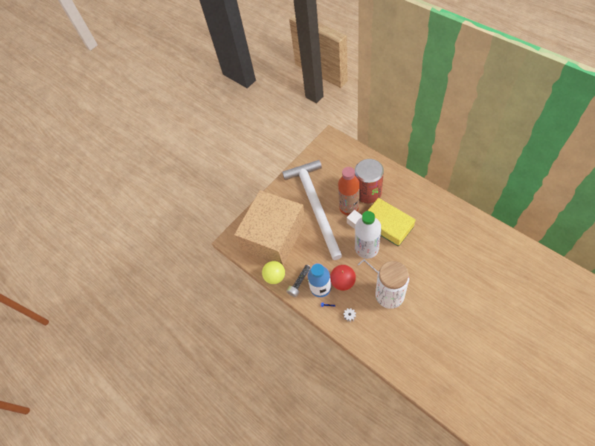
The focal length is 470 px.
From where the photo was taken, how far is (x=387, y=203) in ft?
4.025

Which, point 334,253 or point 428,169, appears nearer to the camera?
point 334,253

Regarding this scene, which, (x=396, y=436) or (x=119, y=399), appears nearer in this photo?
(x=396, y=436)

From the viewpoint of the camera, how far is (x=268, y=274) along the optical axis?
1.146 m

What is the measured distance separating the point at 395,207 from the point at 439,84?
34.5 cm

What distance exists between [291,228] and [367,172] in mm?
241

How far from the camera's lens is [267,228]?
1169 mm

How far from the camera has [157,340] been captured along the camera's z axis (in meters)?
2.051

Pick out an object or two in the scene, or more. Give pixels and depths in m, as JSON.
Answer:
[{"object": "hammer", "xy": [314, 203], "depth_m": 1.263}, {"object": "sponge", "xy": [392, 221], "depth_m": 1.197}, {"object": "can", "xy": [370, 180], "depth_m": 1.180}, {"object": "bottle", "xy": [348, 192], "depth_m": 1.163}]

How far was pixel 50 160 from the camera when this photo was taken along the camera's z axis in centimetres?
263.5

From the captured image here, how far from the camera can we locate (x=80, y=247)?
232.8cm

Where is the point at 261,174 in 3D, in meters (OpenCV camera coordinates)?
(-0.187, -0.252, 2.435)

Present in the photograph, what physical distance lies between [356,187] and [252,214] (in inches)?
10.64

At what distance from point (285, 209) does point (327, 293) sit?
23.5cm

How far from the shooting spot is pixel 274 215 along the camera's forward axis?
1.186 metres

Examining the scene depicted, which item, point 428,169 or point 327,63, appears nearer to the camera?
point 428,169

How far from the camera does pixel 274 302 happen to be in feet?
6.827

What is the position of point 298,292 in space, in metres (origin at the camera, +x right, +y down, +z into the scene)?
(0.003, 0.170, 1.149)
